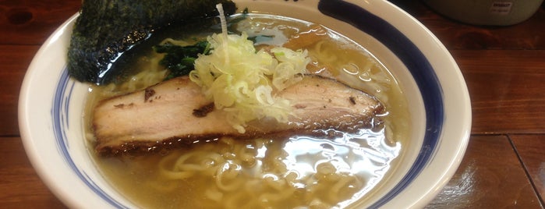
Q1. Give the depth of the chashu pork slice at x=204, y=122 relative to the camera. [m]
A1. The depth is 0.313 m.

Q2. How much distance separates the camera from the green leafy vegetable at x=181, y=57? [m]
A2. I'd estimate 0.345 m.

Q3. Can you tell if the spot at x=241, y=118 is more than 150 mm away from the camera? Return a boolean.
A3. True

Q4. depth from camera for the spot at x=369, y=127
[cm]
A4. 32.0 cm or so.

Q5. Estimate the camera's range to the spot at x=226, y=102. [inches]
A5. The camera is 12.1 in from the spot at x=226, y=102.

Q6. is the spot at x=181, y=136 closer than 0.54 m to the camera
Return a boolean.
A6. True

